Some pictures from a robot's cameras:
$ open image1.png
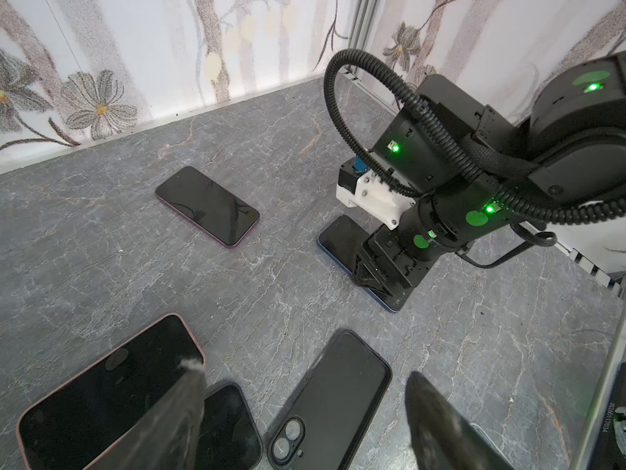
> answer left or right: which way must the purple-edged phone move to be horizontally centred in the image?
right
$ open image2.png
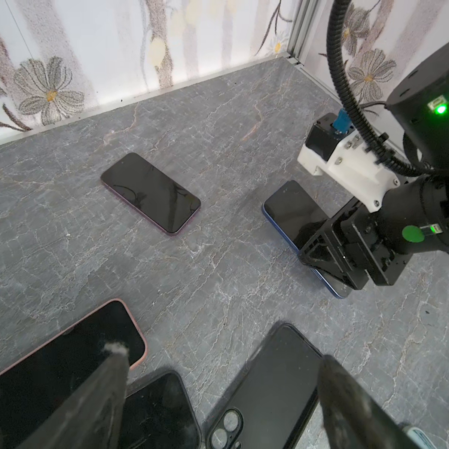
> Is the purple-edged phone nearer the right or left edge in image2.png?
left
